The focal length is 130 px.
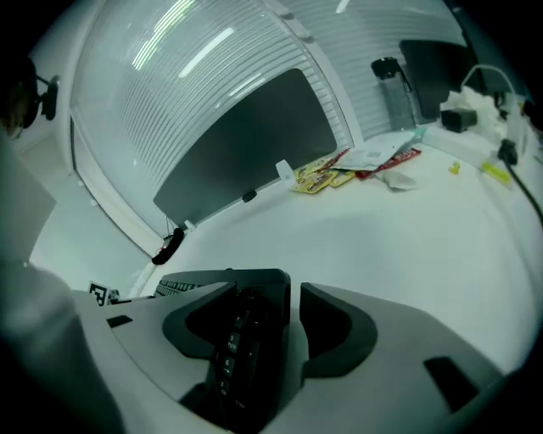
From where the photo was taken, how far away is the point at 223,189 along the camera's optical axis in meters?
0.431

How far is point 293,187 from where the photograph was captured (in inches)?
12.06

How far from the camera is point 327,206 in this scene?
0.656ft

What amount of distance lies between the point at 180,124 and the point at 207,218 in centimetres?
38.6

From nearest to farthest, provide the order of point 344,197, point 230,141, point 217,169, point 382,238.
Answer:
point 382,238 < point 344,197 < point 230,141 < point 217,169

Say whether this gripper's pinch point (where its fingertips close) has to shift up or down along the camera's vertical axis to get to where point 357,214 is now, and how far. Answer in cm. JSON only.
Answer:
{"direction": "up", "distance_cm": 6.0}

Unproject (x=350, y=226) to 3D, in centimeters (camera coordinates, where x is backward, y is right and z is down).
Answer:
(-15.1, 10.5, 0.9)

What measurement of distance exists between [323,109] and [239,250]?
1.270 ft

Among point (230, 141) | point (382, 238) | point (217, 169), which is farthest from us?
point (217, 169)

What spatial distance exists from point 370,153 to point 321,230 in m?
0.224

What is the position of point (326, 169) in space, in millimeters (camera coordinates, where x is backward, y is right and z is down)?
(-273, 130, -118)

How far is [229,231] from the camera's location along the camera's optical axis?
0.335m

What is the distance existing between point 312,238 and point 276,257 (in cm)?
6.1

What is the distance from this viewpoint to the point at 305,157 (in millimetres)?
324

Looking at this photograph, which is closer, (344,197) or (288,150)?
(344,197)

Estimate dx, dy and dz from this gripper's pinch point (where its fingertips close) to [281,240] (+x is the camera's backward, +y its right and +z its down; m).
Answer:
(-0.101, 0.025, -0.020)

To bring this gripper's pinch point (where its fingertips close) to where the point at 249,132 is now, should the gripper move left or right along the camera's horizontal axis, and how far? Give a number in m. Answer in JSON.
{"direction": "left", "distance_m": 0.046}

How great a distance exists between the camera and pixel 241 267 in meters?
0.214

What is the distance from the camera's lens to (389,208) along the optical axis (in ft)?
0.432

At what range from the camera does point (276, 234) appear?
22.4 centimetres

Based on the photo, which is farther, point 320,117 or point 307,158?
point 307,158

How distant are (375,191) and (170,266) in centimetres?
67.1

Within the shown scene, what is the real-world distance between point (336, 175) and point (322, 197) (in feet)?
0.214

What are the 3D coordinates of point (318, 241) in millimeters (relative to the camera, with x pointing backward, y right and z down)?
(-167, 66, 29)

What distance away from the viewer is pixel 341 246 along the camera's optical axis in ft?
0.467

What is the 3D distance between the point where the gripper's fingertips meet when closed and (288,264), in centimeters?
7.0

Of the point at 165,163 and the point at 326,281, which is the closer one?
the point at 326,281
